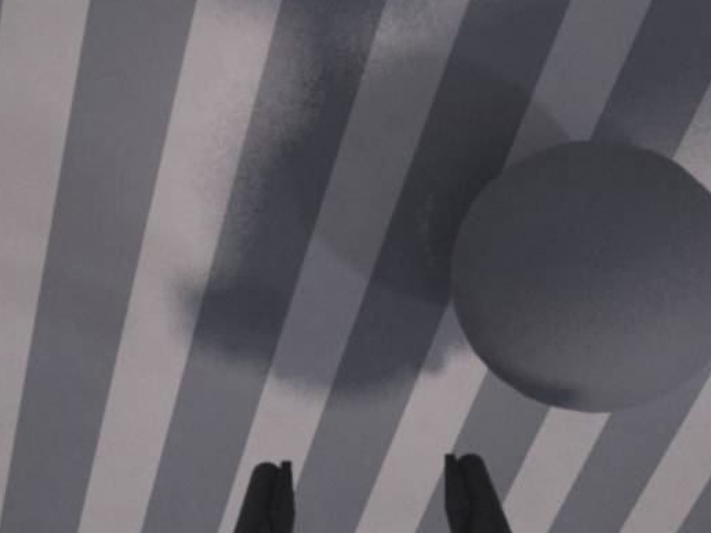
- the ball near (595,276) observed depth (millimeters): 114
- the ball near (595,276) → the spot at pixel (57,384) length (millimeters): 165
- depth of the spot at pixel (573,264) (millimeters): 116
- estimated depth of the spot at pixel (73,218) (millimeters): 173
- 3D dist the spot at pixel (40,50) to the spot at pixel (203,403) (millimeters): 113
